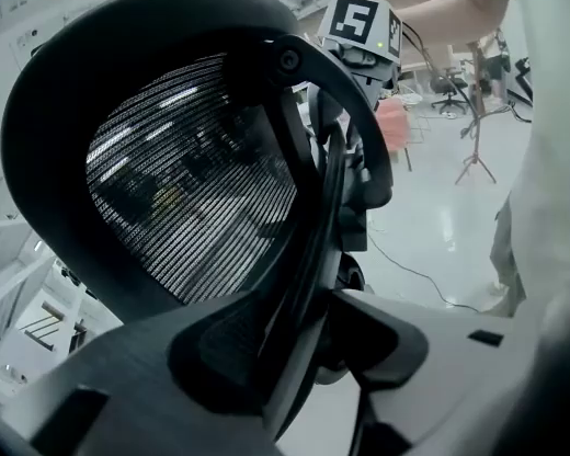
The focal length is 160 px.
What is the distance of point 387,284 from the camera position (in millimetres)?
951

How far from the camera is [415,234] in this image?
1.034m

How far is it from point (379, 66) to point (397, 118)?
1478 mm

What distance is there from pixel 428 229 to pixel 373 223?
1.417 ft

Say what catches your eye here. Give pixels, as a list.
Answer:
- backrest (191, 184)

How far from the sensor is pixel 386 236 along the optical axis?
114.0 cm

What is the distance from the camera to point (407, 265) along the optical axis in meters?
0.952

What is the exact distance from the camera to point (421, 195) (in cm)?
117.5

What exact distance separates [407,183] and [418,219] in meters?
0.443

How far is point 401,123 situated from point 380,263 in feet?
4.021

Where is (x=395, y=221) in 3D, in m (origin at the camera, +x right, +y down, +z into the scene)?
(0.879, -0.034, 1.171)

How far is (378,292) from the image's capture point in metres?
0.949

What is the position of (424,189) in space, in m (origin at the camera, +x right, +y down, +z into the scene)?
(1.260, -0.325, 1.186)

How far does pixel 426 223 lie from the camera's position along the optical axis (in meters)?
1.033

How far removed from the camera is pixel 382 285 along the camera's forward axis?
3.158 ft
